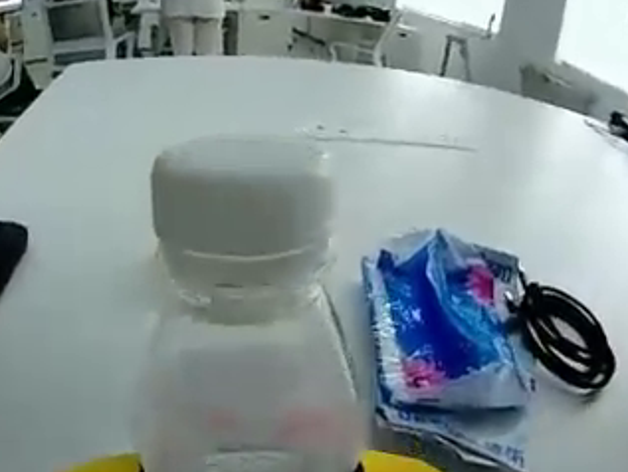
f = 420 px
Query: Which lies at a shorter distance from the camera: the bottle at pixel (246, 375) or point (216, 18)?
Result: the bottle at pixel (246, 375)
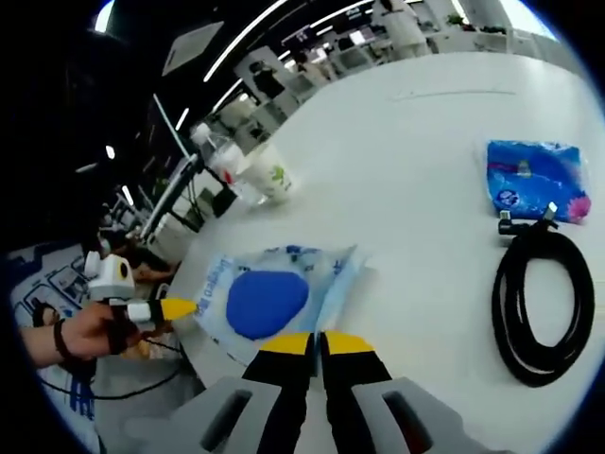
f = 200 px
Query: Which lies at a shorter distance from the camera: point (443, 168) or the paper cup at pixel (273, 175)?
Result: point (443, 168)
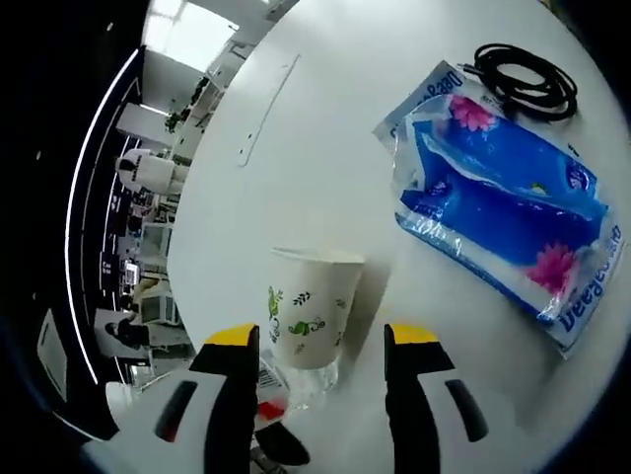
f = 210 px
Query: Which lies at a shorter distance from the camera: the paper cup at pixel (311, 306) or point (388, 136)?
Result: the paper cup at pixel (311, 306)
